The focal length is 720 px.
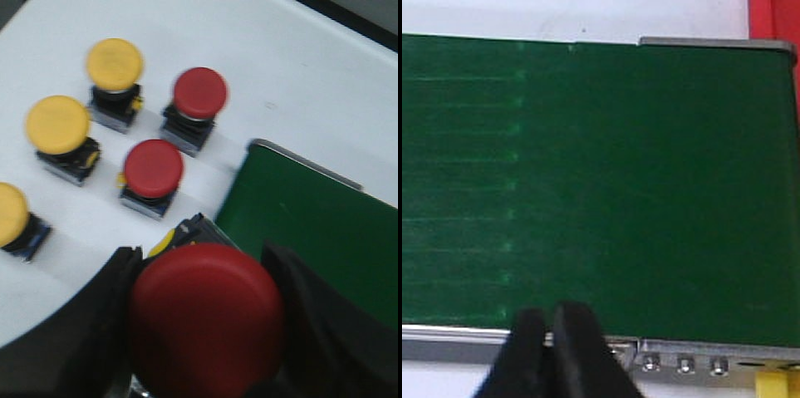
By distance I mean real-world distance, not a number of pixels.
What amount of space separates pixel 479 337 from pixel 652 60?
0.519 feet

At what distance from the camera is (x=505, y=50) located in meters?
0.354

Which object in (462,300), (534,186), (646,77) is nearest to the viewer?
(462,300)

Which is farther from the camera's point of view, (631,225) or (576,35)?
(576,35)

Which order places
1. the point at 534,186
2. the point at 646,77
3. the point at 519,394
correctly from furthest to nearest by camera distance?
the point at 646,77 → the point at 534,186 → the point at 519,394

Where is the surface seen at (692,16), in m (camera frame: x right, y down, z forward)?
(0.058, -0.116, 0.459)

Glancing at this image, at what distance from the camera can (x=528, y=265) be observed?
0.313 m

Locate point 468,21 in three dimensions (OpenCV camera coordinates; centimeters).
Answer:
(-8.3, -11.2, 44.6)

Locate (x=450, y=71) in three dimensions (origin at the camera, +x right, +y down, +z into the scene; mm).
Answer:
(-73, -63, 347)

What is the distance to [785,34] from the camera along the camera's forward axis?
45.7 cm

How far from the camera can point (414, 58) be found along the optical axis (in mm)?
348

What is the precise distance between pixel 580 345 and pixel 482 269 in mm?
218

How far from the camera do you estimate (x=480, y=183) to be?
1.069 feet

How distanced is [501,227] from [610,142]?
65 mm

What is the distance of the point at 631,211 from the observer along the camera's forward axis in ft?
1.070

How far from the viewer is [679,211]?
32.8 centimetres

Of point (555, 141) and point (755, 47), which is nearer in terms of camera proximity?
point (555, 141)

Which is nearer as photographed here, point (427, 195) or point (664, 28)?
point (427, 195)

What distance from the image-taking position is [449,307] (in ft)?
0.994

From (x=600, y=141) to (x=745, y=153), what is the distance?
6.8 centimetres

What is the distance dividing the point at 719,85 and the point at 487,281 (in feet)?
0.482

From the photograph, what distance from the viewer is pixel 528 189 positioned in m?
0.326

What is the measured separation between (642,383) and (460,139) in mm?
151
